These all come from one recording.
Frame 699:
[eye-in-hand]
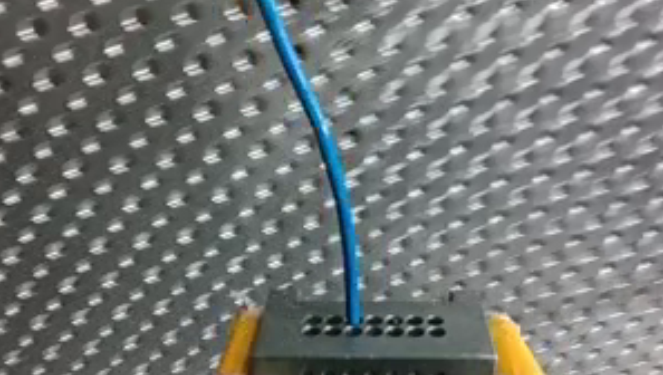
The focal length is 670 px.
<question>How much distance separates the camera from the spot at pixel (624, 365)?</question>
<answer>The depth is 0.380 metres.</answer>
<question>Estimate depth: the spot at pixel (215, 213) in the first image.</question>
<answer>Somewhere near 0.316 metres.</answer>
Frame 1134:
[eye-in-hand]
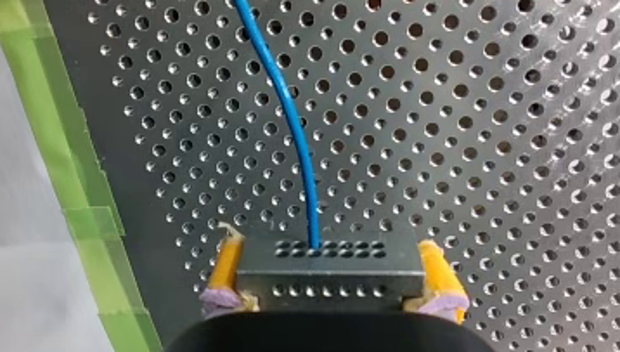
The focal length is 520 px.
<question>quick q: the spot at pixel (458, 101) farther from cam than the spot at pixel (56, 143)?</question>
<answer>no</answer>
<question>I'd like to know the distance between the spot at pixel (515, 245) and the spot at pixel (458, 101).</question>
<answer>I get 0.106 metres.</answer>
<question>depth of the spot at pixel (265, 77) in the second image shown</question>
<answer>0.324 metres, roughly.</answer>
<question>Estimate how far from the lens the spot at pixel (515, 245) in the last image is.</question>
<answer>Depth: 0.340 metres.</answer>
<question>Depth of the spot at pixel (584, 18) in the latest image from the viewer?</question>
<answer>It's about 0.282 metres away.</answer>
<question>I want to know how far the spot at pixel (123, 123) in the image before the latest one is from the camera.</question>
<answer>About 0.294 metres.</answer>
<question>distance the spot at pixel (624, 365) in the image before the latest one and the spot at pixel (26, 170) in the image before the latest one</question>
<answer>0.333 metres</answer>
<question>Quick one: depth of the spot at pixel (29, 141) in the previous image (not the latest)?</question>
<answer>Maybe 0.294 metres.</answer>
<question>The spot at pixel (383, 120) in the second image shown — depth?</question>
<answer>That's 0.325 metres.</answer>
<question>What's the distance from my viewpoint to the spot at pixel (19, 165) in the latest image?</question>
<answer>0.383 metres.</answer>
